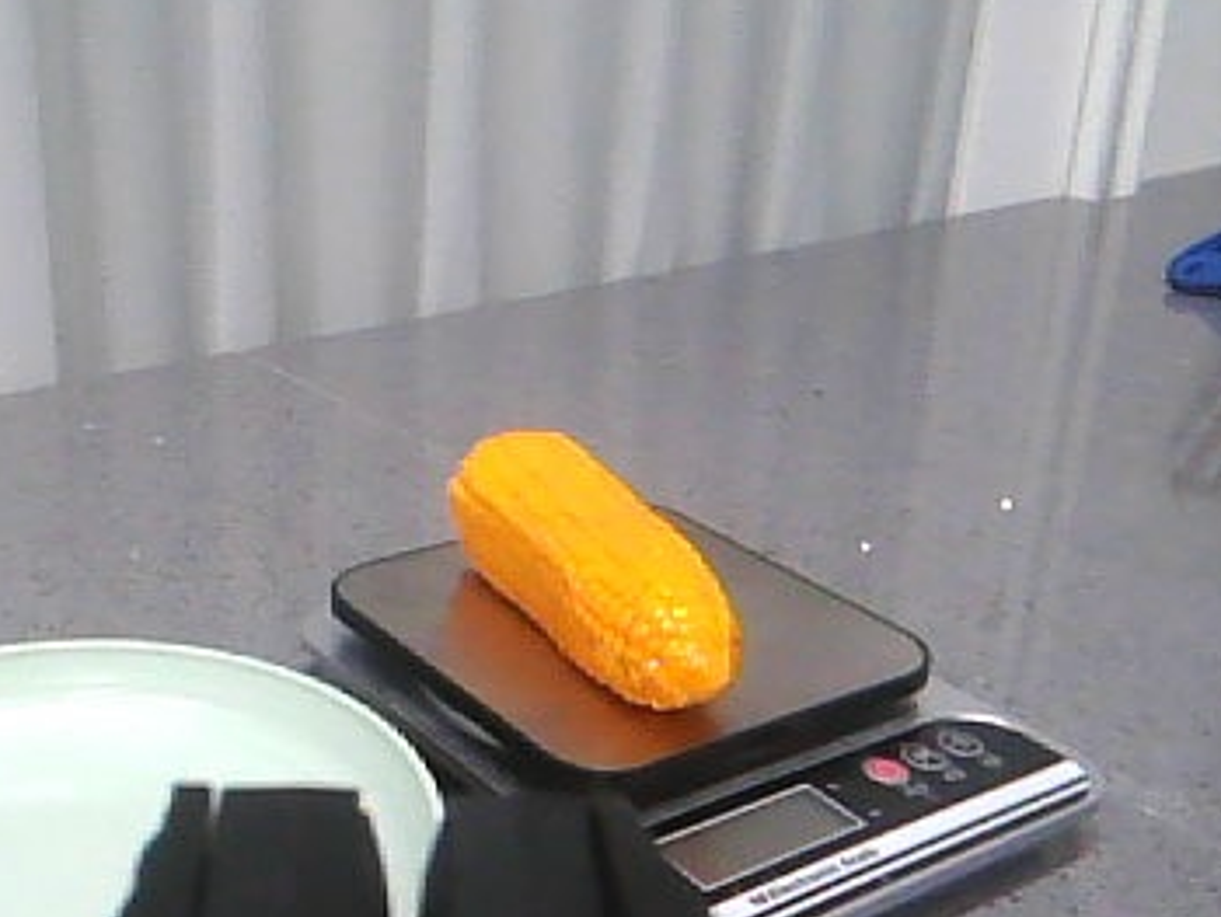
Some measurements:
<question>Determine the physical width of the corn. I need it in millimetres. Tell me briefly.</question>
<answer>About 46 millimeters across.</answer>
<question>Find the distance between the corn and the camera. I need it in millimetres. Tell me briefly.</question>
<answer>480 millimeters or so.</answer>
